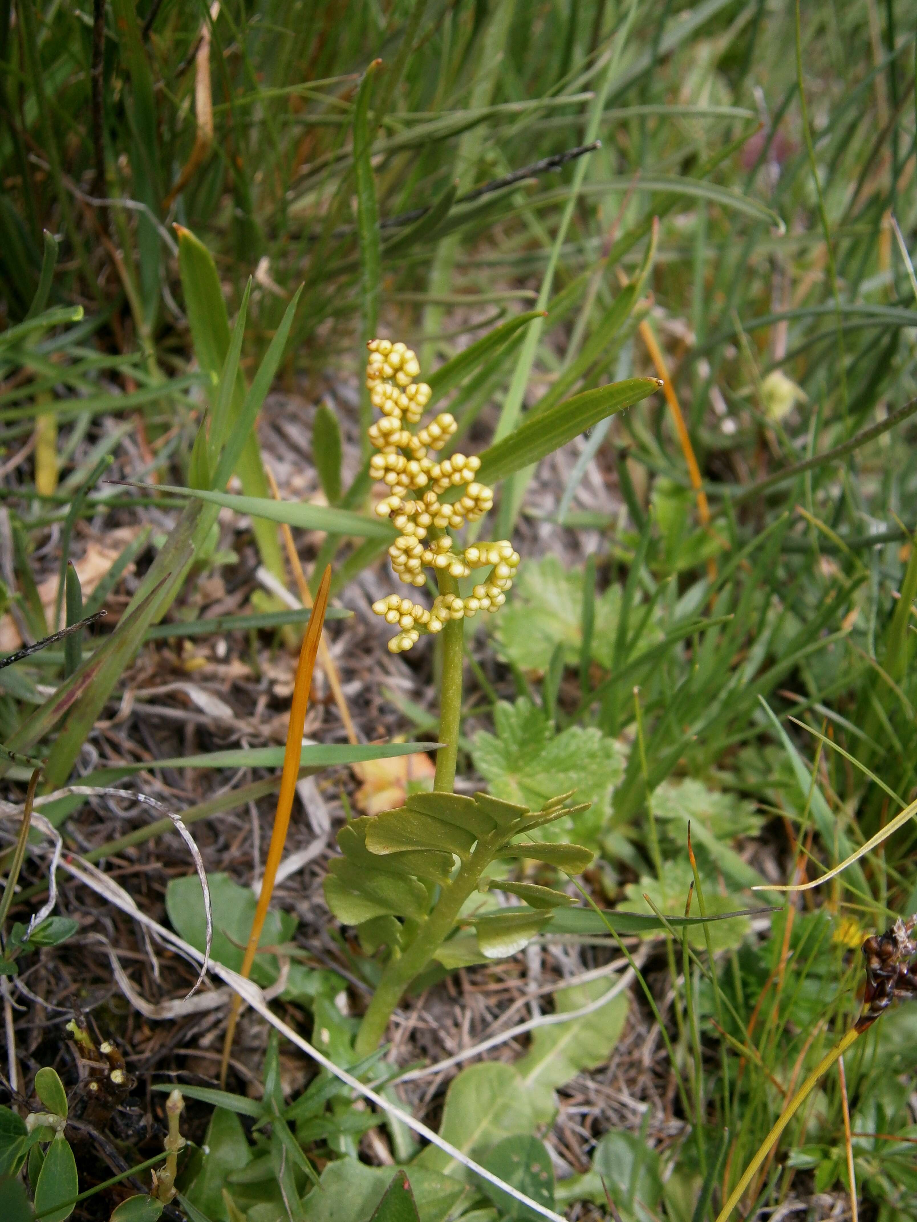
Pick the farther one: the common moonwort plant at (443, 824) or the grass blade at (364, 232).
grass blade
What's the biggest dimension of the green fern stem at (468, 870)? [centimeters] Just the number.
5.0
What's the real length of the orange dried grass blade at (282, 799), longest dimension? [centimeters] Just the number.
5.6
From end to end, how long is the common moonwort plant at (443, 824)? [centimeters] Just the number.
6.7
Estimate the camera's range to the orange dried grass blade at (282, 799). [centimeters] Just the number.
12.8
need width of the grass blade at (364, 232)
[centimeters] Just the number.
0.3
